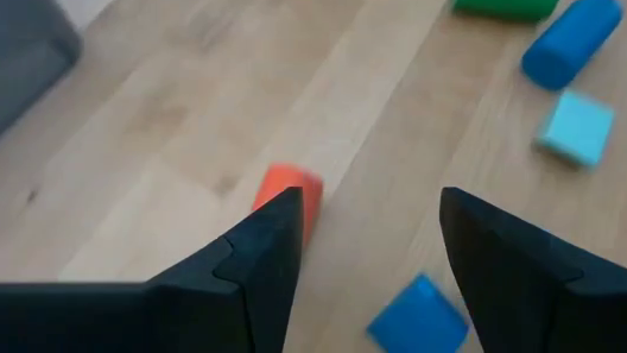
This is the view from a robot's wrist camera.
> Can I get the width of the blue cube at [575, 131]? Roughly is fine.
3 centimetres
> Compute the depth of the dark blue block at [567, 44] in camera coordinates. Roughly is fine.
22 centimetres
> Looking at this photo, what's the depth of the blue cube at [575, 131]? Roughly is fine.
21 centimetres
